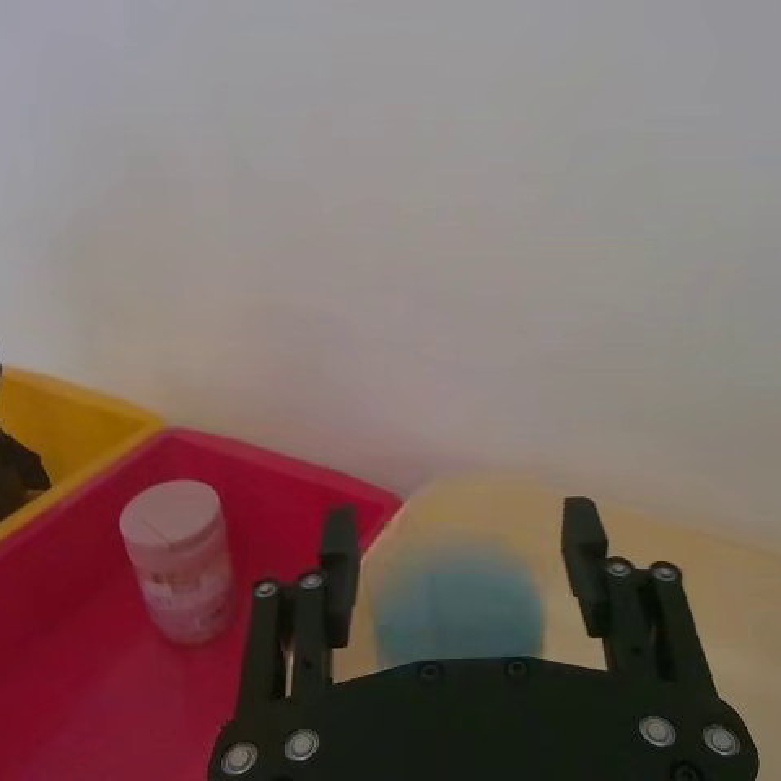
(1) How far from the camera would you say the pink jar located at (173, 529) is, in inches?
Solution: Depth: 12.4in.
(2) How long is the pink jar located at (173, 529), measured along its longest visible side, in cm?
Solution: 8.8cm, roughly.
